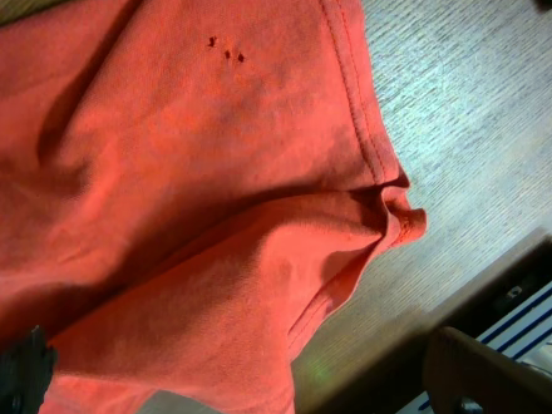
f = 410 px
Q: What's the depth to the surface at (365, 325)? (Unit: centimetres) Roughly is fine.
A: 28 cm
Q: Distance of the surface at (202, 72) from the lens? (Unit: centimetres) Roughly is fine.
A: 17 cm
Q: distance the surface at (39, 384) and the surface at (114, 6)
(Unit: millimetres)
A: 136 mm
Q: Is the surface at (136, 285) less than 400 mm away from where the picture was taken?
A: yes
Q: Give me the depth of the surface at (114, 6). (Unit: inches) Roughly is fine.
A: 6 in
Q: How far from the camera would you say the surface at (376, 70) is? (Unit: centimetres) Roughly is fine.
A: 20 cm
